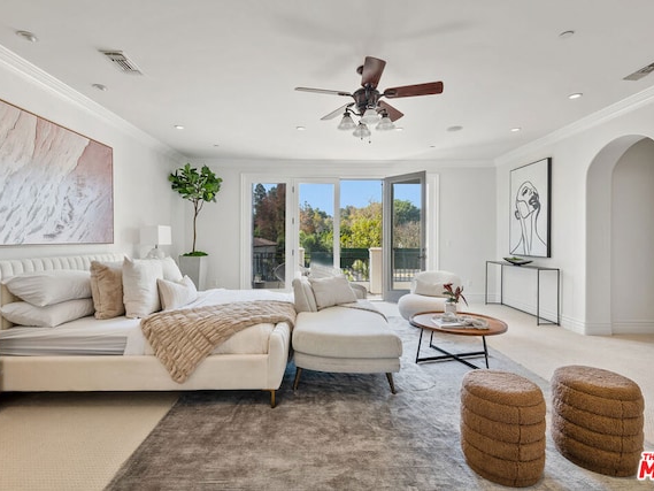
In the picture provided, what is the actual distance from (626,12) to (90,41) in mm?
3630

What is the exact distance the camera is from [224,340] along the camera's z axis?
8.11 feet

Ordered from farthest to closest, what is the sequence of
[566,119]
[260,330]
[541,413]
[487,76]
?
[566,119]
[487,76]
[260,330]
[541,413]

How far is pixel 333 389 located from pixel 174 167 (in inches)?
188

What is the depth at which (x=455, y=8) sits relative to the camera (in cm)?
214

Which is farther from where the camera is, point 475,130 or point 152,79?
point 475,130

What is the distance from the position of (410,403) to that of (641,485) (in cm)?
123

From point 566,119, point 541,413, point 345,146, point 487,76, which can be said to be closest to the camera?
point 541,413

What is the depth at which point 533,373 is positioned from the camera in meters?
3.08

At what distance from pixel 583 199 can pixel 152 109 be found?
5305 mm

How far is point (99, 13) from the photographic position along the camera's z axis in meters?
2.17

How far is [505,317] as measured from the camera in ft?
17.1

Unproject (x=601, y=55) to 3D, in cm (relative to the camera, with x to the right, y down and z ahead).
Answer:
(216, -149, 271)

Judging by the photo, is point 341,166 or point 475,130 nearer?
point 475,130

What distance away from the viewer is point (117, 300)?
2827 millimetres

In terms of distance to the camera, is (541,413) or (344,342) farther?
(344,342)

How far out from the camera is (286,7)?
6.96ft

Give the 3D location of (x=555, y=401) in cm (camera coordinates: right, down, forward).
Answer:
(130, 89, 196)

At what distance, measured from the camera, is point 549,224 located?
4.94 metres

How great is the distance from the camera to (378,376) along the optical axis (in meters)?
2.99

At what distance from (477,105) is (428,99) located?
601mm

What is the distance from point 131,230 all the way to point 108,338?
2.42 m

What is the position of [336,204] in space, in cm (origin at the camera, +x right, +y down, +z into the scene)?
(17, -78, 642)
